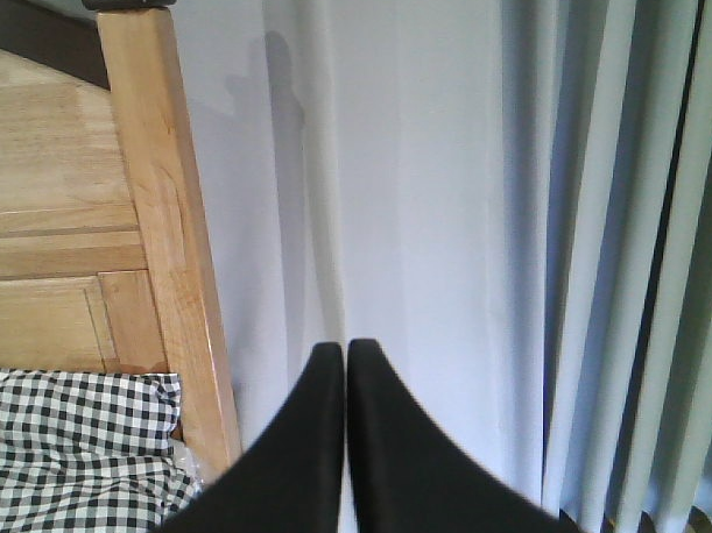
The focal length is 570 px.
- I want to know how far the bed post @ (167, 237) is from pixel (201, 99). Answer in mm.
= 201
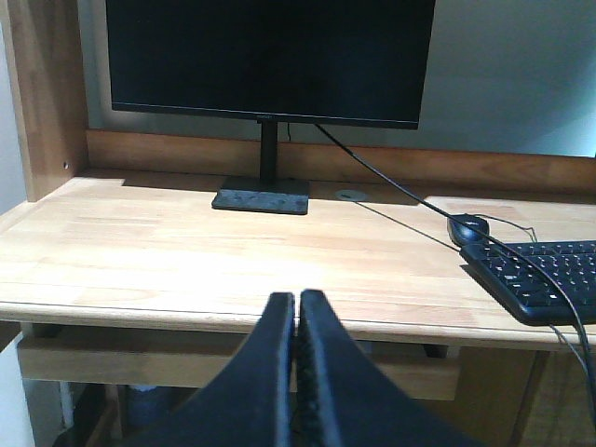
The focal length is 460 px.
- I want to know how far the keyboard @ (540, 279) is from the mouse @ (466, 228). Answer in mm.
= 165
